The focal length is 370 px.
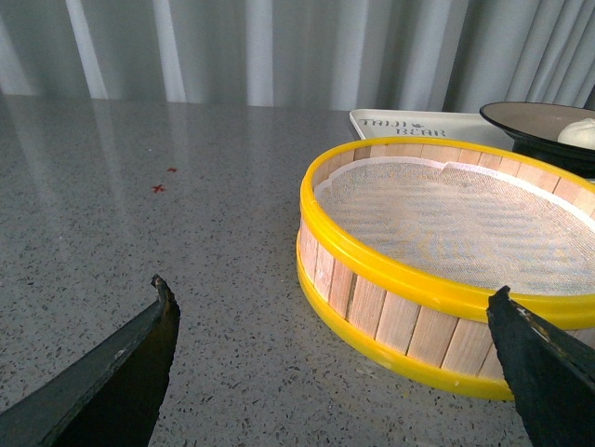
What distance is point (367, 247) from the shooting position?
0.195 m

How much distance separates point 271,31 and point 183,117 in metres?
0.204

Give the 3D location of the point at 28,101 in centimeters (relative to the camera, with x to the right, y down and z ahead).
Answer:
(-47.7, -22.8, 65.2)

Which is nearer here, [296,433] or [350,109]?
[296,433]

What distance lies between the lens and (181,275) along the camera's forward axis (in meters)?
0.271

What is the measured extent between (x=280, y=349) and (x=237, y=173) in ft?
0.830

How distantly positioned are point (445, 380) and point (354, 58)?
0.585m

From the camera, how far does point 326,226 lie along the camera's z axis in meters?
0.212

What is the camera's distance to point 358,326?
0.698 ft

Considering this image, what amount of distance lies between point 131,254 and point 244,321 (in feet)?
0.383

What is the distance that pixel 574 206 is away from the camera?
0.952 ft

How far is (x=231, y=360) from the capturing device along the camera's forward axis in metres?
0.209

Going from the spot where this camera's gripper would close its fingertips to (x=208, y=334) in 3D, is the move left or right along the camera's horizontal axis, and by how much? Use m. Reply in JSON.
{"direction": "left", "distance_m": 0.063}

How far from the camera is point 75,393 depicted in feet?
0.209

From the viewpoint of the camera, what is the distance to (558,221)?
0.295 meters

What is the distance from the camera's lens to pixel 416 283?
0.176 m

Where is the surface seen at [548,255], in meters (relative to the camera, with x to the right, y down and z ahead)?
(0.180, 0.019, 0.263)

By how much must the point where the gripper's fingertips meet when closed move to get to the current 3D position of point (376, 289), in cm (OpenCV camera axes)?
(3.2, 1.0, 9.1)

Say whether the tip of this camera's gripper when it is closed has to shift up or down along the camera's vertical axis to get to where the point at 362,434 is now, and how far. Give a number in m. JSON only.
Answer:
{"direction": "down", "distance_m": 0.077}

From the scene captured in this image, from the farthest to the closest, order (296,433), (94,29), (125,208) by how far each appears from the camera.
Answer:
(94,29) > (125,208) > (296,433)

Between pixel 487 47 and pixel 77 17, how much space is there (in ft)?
2.253

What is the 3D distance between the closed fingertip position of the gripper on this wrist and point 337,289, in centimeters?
11.7

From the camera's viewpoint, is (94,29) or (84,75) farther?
(84,75)

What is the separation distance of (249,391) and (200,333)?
5.1 cm

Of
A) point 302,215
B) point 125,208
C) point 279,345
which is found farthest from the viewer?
point 125,208

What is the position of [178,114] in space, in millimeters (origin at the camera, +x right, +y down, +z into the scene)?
(-198, -193, 619)

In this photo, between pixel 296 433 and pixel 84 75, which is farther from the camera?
pixel 84 75
